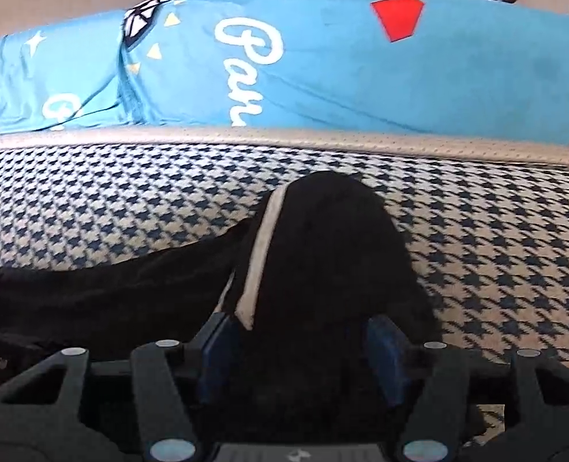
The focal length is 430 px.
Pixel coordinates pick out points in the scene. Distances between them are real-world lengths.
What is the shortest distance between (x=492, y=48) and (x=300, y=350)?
0.400 metres

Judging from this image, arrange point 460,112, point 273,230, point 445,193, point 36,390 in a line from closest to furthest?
point 36,390 → point 273,230 → point 445,193 → point 460,112

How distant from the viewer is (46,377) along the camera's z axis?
0.076 meters

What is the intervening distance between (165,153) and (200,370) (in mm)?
414

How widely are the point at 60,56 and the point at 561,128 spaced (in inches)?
26.58

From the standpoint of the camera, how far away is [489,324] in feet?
0.780

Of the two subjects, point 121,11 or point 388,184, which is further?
point 121,11

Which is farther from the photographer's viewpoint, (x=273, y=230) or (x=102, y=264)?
(x=102, y=264)

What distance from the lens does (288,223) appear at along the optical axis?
0.248m

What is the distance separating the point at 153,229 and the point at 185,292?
10.9cm

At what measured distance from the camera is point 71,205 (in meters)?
0.396

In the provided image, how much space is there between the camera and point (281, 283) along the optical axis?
228mm

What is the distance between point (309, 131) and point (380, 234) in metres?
0.255

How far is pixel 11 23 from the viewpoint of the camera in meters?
1.217

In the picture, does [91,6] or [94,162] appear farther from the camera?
[91,6]

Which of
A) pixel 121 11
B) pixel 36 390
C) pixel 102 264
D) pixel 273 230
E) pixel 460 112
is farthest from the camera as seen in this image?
pixel 121 11

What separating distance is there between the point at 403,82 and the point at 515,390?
429 mm

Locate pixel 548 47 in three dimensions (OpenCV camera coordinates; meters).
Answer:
(0.299, -0.208, 0.389)

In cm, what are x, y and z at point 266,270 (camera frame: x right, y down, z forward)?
(-1.0, 2.1, 23.4)

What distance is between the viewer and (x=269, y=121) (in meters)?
0.493

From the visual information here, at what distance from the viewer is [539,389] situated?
0.068m

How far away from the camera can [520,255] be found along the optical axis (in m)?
0.283

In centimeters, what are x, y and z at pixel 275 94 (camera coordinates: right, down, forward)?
(-1.1, -15.8, 48.1)
